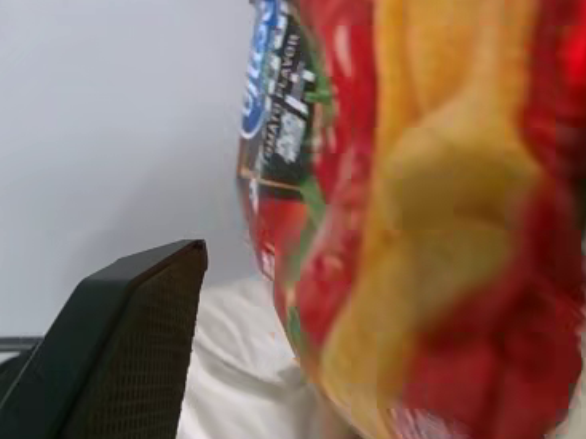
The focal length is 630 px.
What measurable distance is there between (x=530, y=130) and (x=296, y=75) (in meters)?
0.111

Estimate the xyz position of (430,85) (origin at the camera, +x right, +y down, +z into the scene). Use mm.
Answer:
(25, -24, 110)

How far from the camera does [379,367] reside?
0.123 metres

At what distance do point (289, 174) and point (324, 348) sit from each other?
0.190 ft

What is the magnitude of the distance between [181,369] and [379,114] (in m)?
0.068

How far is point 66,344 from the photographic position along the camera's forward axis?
0.069 meters

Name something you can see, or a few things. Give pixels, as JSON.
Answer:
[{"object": "bag", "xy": [441, 139]}]

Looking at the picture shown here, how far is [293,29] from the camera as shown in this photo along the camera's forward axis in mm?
190

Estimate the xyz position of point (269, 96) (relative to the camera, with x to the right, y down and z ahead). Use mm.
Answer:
(-8, -40, 207)

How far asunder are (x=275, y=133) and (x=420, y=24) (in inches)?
3.64

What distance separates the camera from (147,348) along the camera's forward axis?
0.080m

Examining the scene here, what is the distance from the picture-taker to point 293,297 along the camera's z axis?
177 mm

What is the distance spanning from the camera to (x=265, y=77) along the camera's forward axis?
8.36 inches

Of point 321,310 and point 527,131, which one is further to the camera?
point 321,310

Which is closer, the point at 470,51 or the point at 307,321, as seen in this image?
the point at 470,51

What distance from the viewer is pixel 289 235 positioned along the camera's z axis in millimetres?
185

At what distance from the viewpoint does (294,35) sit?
0.617ft
